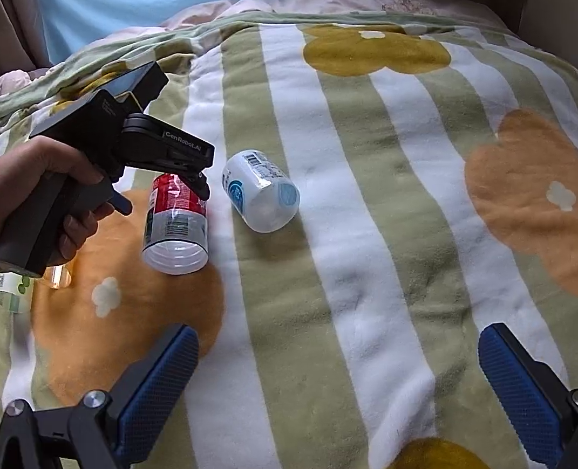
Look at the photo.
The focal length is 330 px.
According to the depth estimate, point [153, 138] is 0.222 m from the camera.
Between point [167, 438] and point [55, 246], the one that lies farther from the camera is point [167, 438].
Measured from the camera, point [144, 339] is 0.292 m away.
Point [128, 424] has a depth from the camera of 0.071 m.
